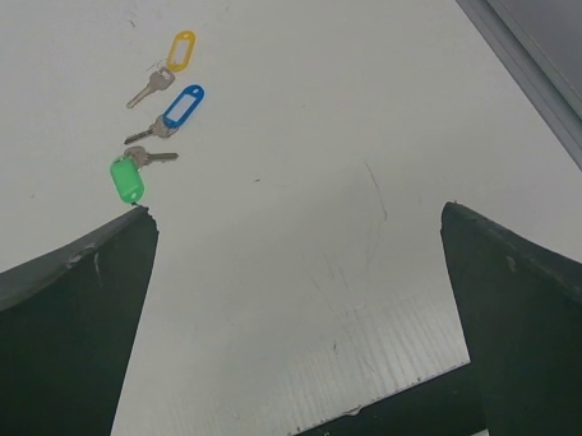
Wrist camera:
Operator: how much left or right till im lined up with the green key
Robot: left by 15.1 cm
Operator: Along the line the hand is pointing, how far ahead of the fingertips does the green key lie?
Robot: about 18.0 cm
